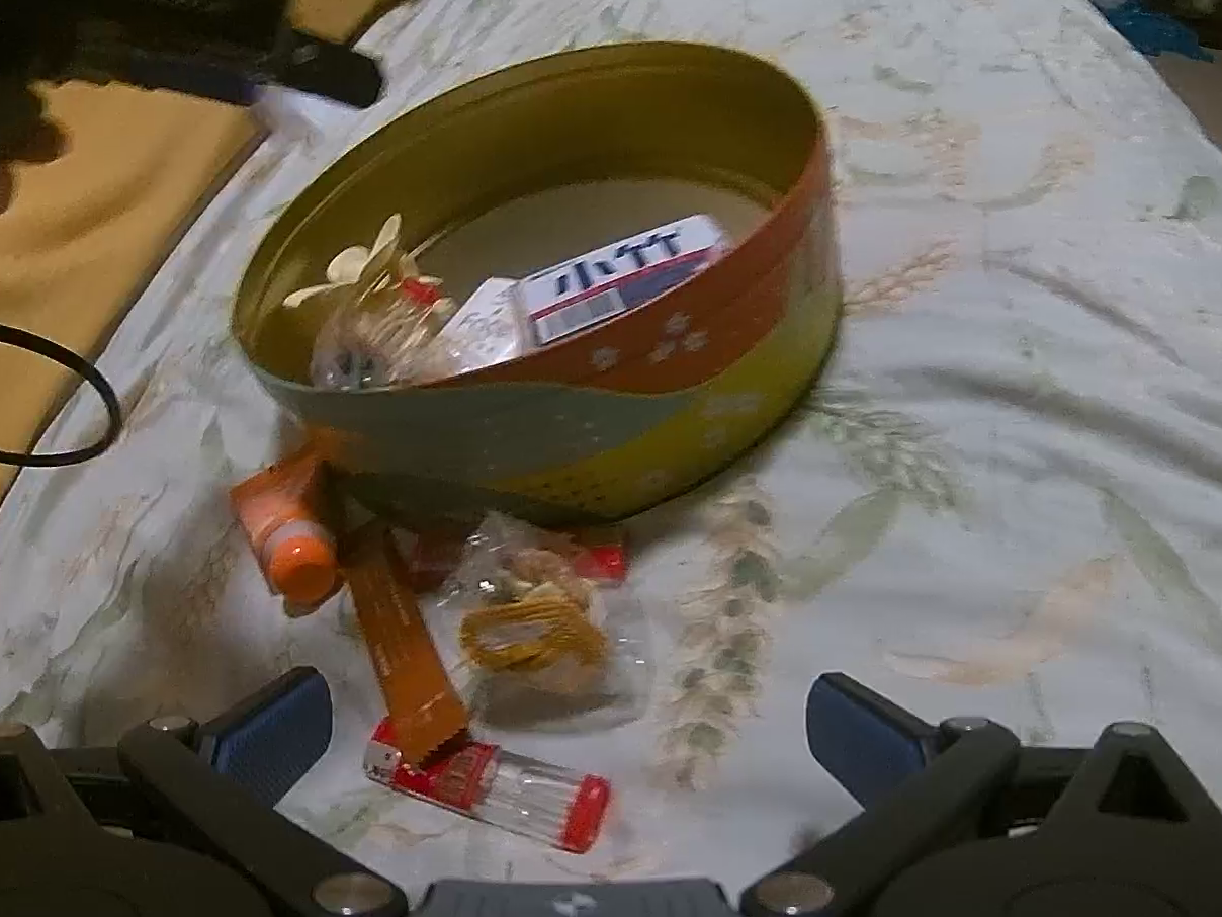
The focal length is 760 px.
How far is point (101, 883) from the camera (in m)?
0.051
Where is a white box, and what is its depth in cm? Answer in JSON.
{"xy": [625, 281], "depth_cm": 25.4}
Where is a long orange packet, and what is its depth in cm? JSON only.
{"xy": [403, 641], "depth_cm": 25.2}
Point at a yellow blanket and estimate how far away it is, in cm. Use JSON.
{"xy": [109, 185], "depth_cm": 47.1}
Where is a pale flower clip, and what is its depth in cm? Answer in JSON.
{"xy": [352, 266], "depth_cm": 34.8}
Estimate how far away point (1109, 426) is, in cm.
21.4
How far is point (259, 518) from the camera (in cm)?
30.4
